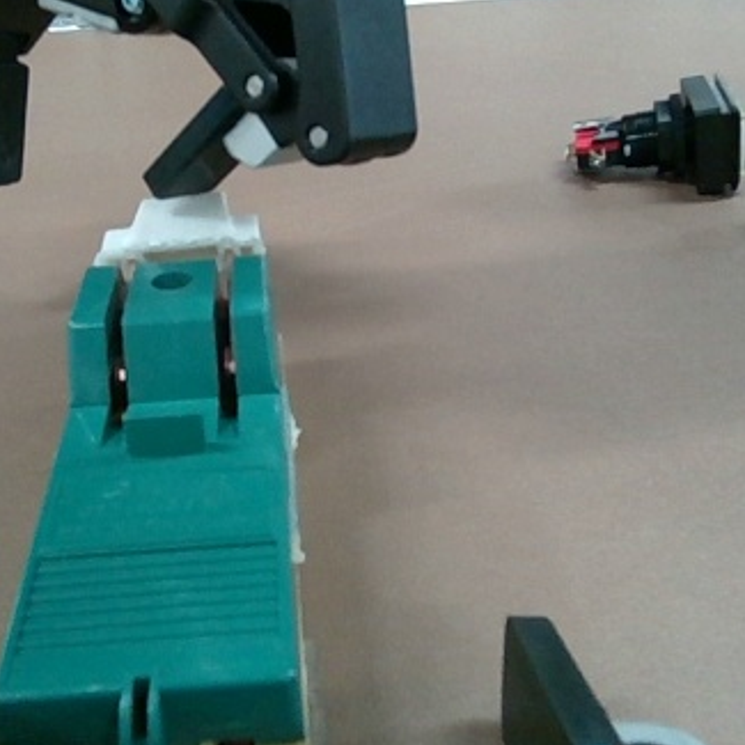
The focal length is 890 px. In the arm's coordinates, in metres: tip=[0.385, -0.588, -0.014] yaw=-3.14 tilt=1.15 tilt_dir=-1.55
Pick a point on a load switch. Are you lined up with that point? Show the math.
Load switch: at (163, 542)
Where the gripper would land, going straight down: (242, 669)
Gap right in the picture ≈ -0.009 m
Gap up in the picture ≈ -0.005 m (measured in the arm's xy plane; from this camera angle, the point appears above the landing spot)
Picture right, in the arm's axes = (cos(yaw), sin(yaw)) = (cos(-3.14), sin(-3.14)) = (-1.000, -0.002)
Picture up, in the arm's axes = (-sin(yaw), cos(yaw)) = (0.002, -1.000)
Move = gap right × picture right + gap up × picture up = -0.009 × (-1.000, -0.002) + (-0.005) × (0.002, -1.000) = (0.009, 0.005) m
Target = tip + move = (0.385, -0.588) + (0.009, 0.005) = (0.394, -0.583) m
Distance to move = √(0.009² + 0.005²) = 0.010 m
Lined up (within 0.02 m)? 0.010 < 0.02, so yes
